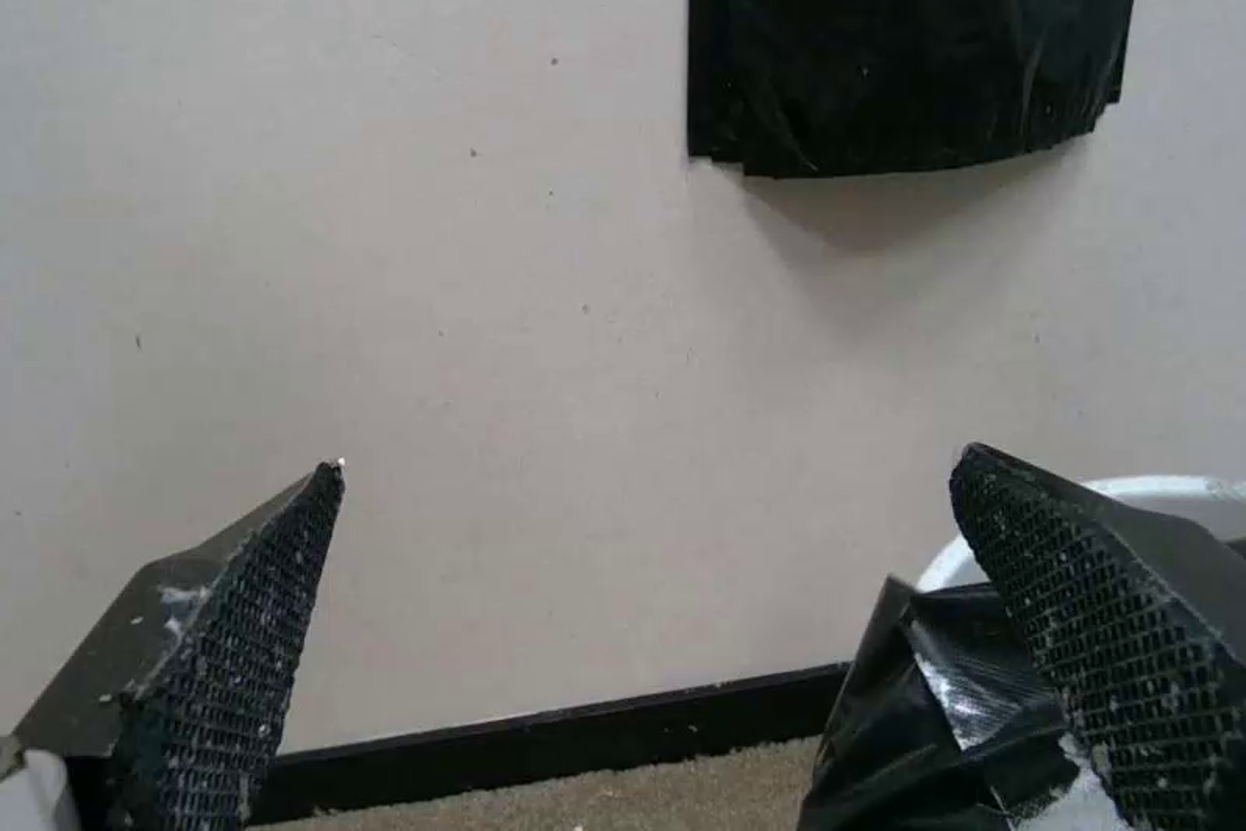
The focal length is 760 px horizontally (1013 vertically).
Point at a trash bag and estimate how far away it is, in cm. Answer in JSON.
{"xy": [912, 5], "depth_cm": 46.6}
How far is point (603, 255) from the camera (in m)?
0.56
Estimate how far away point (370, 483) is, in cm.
60.4
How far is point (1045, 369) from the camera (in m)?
0.61
